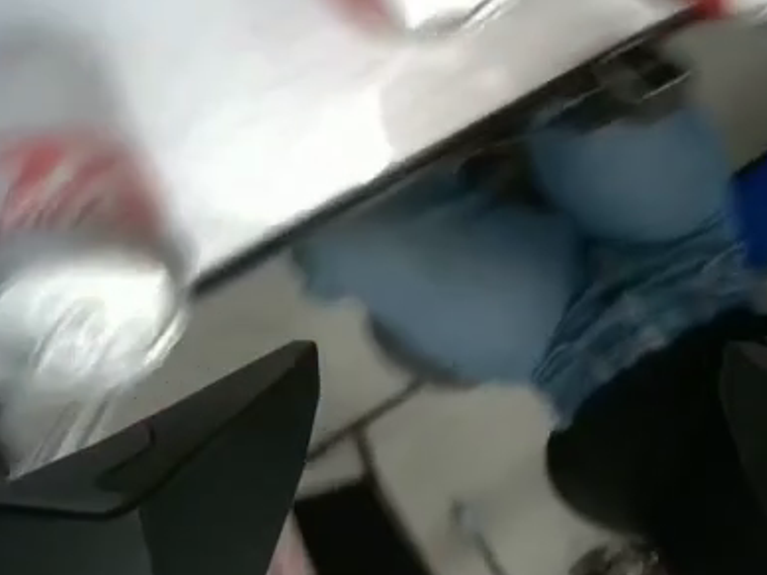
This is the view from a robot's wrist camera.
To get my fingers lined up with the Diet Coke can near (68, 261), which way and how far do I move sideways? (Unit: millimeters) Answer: left by 108
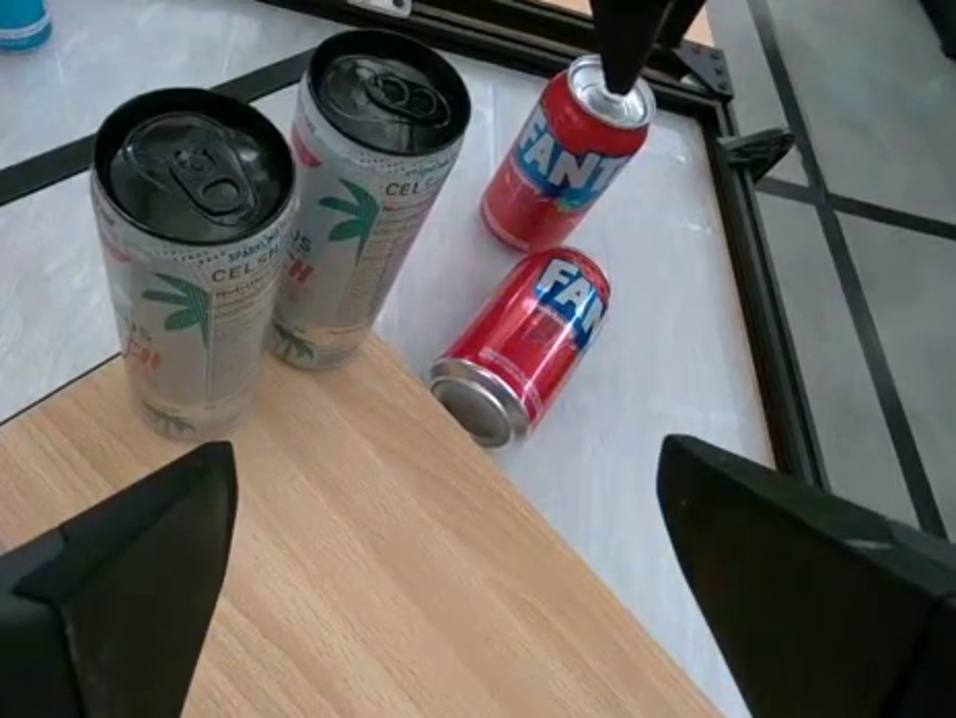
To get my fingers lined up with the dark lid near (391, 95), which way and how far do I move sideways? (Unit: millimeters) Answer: left by 9
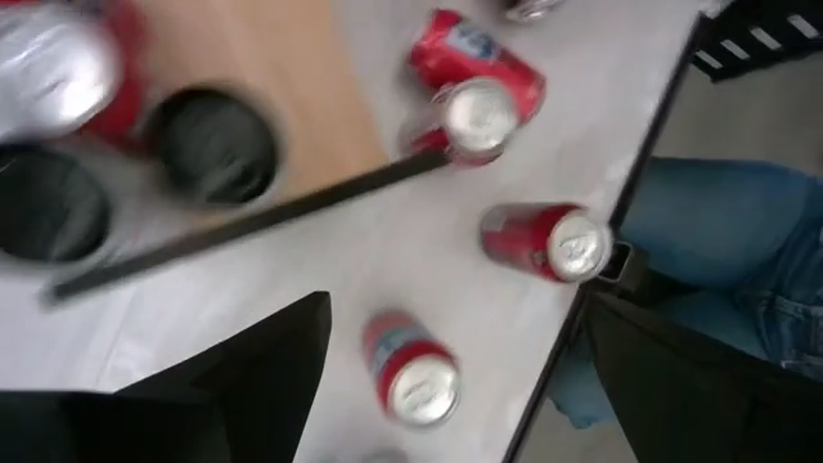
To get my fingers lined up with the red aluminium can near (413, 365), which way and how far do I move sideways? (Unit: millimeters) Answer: left by 12
